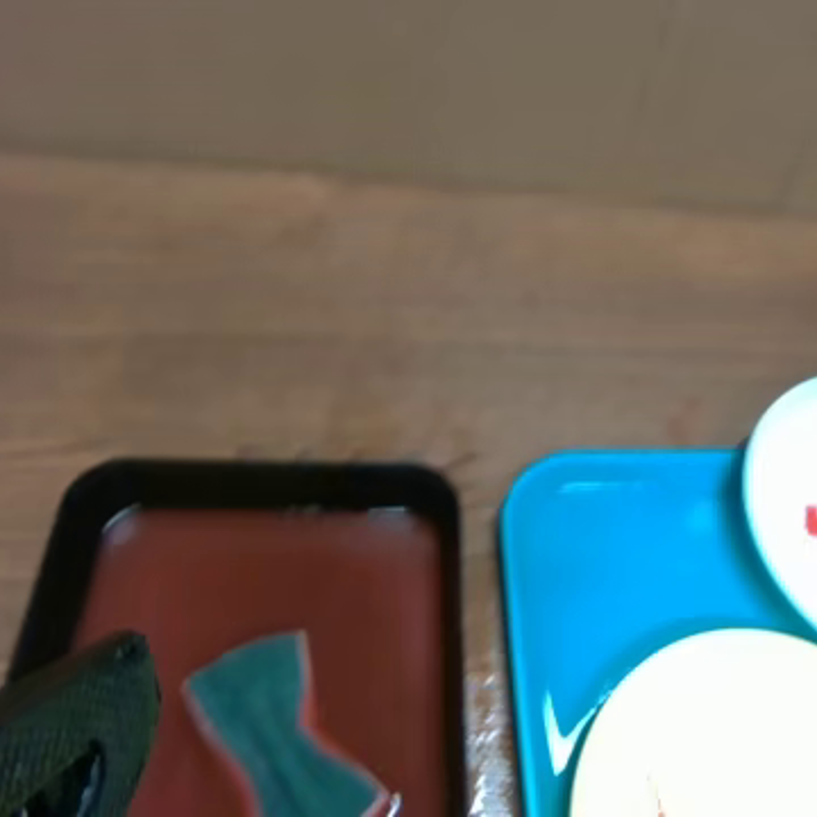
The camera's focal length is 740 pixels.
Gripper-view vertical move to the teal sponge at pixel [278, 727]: Down.
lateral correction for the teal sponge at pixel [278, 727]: Left.
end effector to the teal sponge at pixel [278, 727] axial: 5.7 inches.
